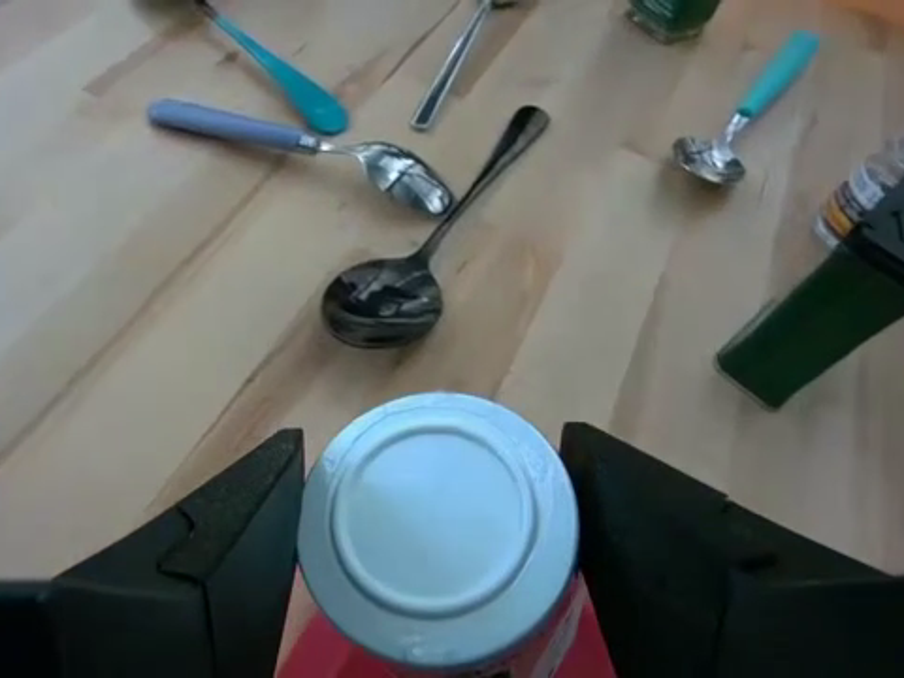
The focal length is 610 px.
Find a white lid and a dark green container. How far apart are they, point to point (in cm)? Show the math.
White lid: pixel (435, 545), depth ≈ 9.0 cm
Dark green container: pixel (901, 257), depth ≈ 18.4 cm
Gap across the image ≈ 16.2 cm
Depth gap = 18.4 - 9.0 = 9.4 cm
Straight-line distance = √(gap across the image² + depth gap²) = √(16.2² + 9.4²) = 18.7 cm
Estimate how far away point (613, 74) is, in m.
0.367
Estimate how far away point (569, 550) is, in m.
0.088
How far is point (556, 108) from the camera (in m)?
0.344
